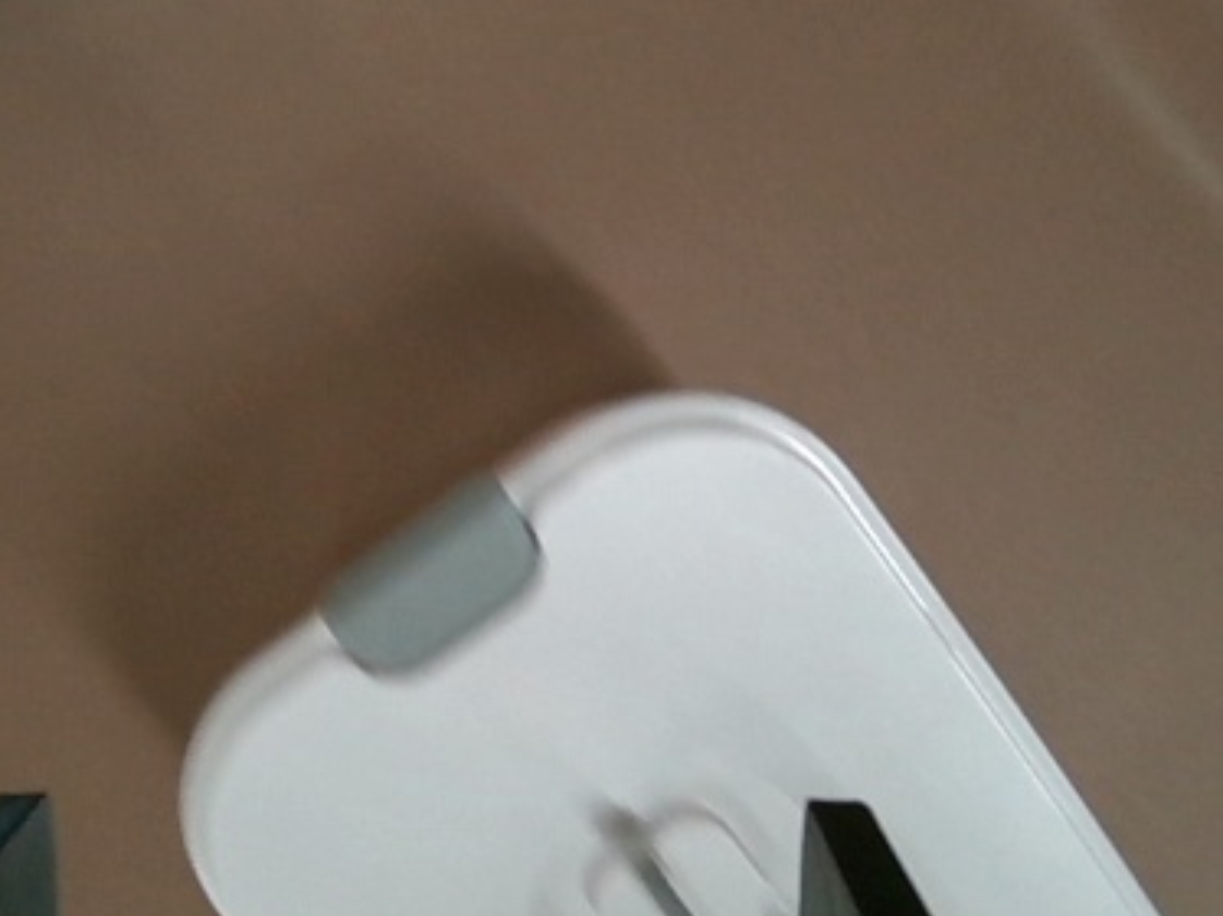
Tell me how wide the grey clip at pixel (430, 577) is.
My estimate is 3.6 cm.
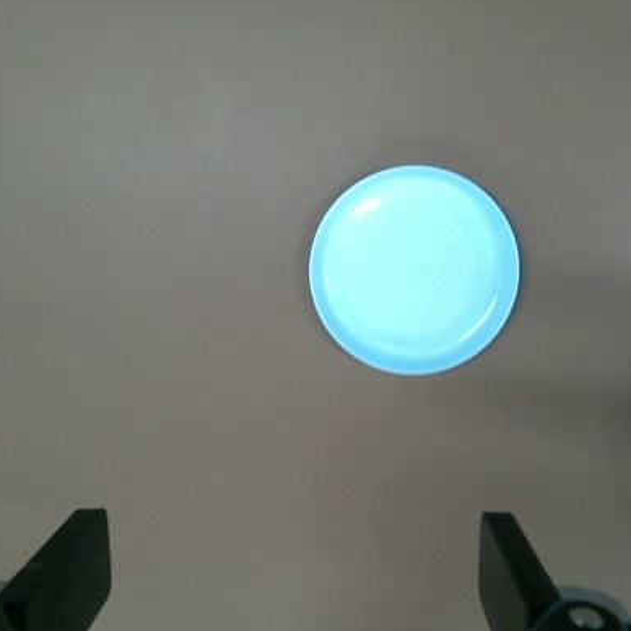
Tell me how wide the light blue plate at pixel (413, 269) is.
My estimate is 18.9 cm.
